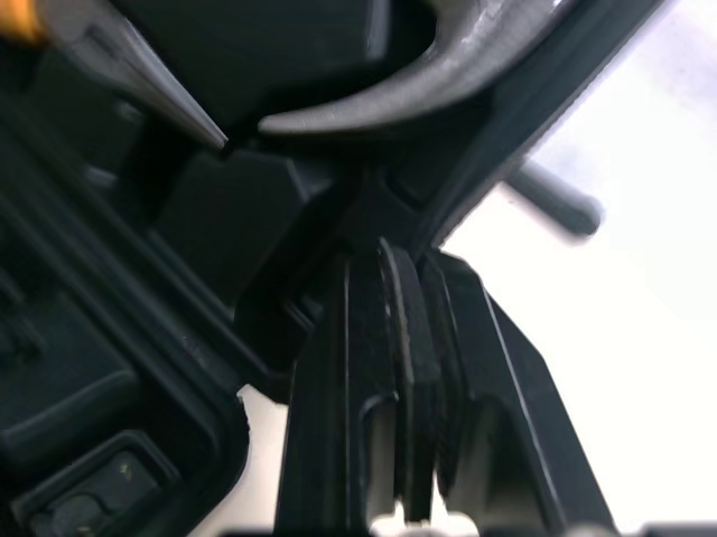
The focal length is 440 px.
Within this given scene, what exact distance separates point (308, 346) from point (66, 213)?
100 millimetres

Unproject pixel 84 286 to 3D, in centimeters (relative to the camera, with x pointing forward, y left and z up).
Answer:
(12.4, 7.5, -0.5)

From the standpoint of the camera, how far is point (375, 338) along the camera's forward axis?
0.211 feet

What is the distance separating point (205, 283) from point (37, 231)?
0.175 ft

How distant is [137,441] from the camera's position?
0.120 m

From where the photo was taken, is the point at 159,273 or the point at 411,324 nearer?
the point at 411,324

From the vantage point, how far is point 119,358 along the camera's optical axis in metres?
0.120

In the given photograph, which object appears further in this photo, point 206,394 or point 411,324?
point 206,394

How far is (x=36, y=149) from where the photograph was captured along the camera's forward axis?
0.419 feet

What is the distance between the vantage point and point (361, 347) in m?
0.063

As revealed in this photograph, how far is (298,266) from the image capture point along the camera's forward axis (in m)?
0.112

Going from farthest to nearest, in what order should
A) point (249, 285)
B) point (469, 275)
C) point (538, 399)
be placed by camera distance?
point (249, 285)
point (469, 275)
point (538, 399)

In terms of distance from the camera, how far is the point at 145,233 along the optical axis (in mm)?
119

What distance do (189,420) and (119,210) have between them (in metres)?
0.060

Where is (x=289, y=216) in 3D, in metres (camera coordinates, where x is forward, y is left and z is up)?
(0.103, 0.015, 0.012)

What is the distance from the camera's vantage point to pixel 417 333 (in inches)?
2.54

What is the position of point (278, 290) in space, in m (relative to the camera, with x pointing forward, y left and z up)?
(0.114, 0.019, -0.005)

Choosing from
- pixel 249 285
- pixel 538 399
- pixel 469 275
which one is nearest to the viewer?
pixel 538 399

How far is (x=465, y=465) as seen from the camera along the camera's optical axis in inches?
2.37

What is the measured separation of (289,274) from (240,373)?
0.029 metres

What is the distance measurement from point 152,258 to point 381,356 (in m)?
0.081

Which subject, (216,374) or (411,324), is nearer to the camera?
(411,324)

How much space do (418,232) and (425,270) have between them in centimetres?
1.3
